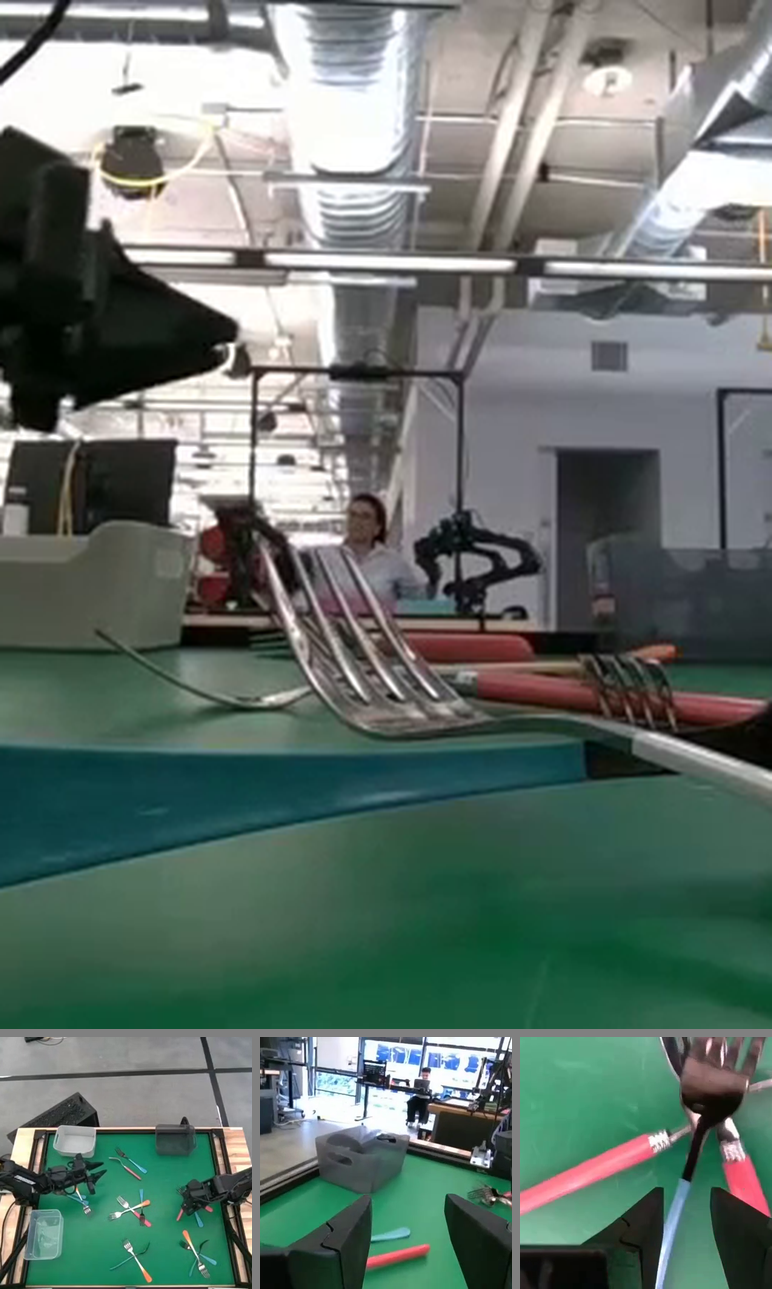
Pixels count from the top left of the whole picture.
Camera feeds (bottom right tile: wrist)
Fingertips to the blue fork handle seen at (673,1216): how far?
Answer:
My estimate: 24 mm.
